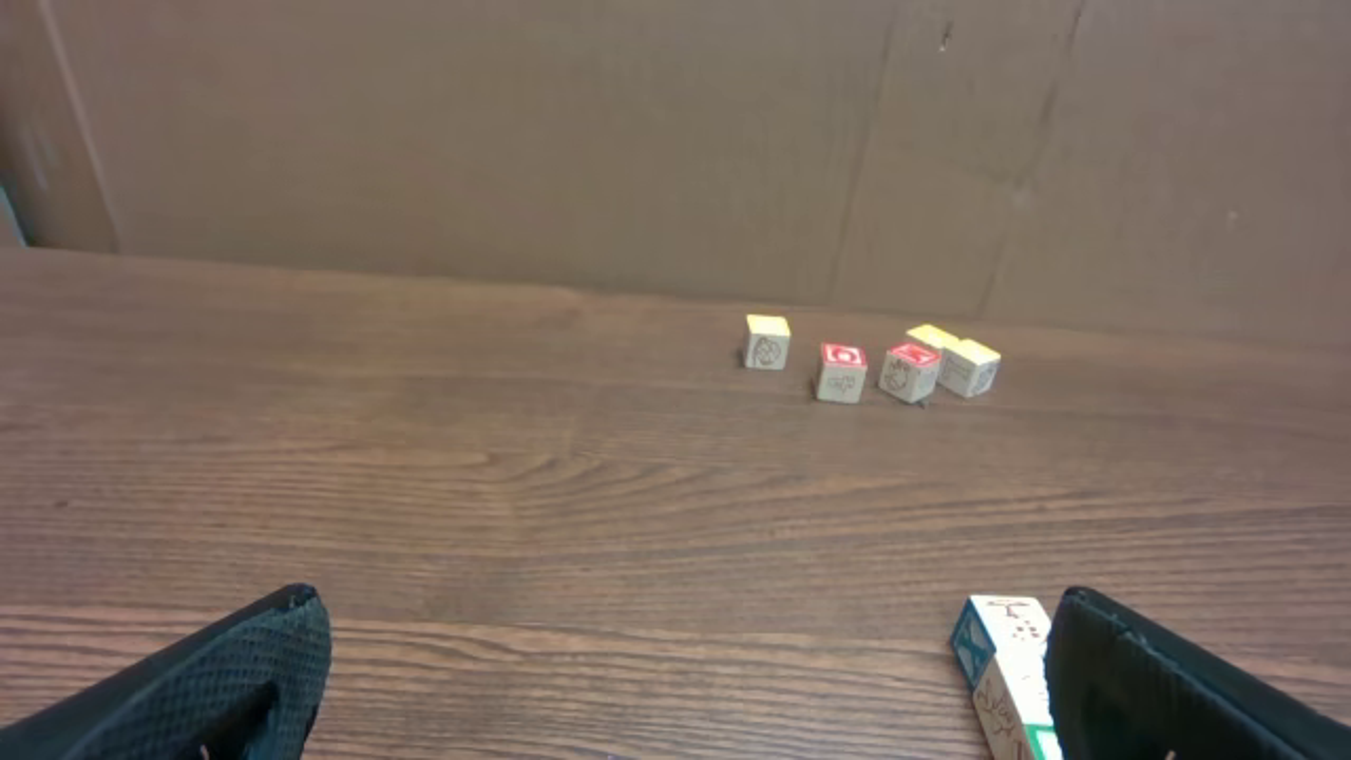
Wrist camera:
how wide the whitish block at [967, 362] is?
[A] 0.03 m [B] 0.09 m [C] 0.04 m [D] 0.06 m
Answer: [C]
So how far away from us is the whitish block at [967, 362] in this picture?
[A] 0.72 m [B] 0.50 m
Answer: [B]
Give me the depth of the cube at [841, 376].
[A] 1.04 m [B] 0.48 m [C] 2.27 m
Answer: [B]
